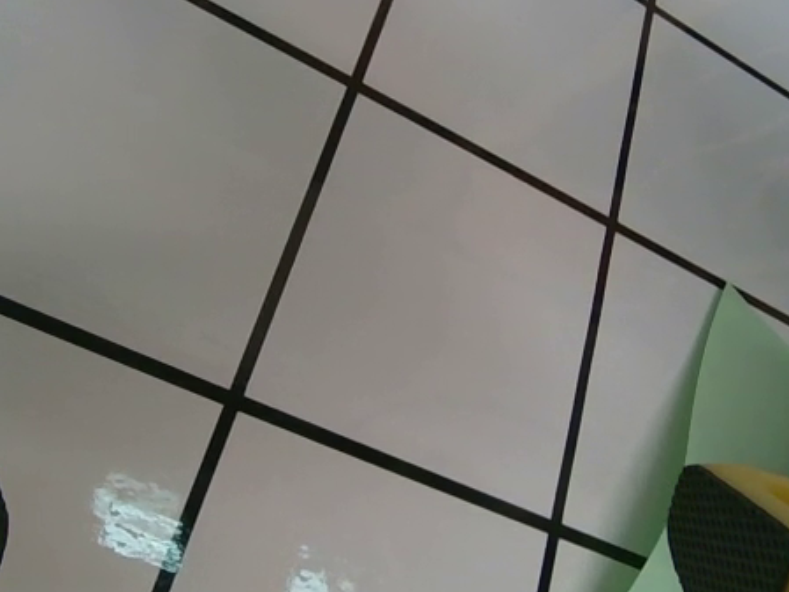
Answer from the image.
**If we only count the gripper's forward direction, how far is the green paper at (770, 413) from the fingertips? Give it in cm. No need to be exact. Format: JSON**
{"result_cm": 12}

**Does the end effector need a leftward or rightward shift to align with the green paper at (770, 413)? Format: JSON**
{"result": "right"}

